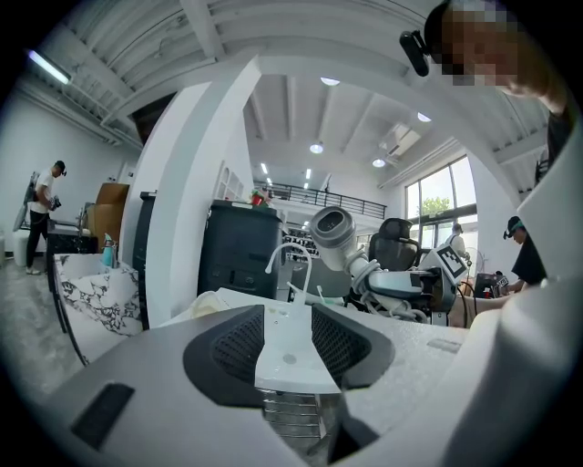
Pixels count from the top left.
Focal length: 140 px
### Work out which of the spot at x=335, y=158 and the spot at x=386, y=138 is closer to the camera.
The spot at x=386, y=138, I think.

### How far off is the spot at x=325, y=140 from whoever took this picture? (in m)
Close to 5.29 m.

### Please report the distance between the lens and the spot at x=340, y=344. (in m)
It's about 0.06 m away.

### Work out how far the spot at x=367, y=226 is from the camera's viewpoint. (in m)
6.34 m.

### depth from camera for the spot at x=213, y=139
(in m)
Looks like 0.67 m.

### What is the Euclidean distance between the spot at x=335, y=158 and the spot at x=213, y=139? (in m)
They're about 6.70 m apart.

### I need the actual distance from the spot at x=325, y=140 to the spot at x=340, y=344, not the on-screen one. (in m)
roughly 6.90 m

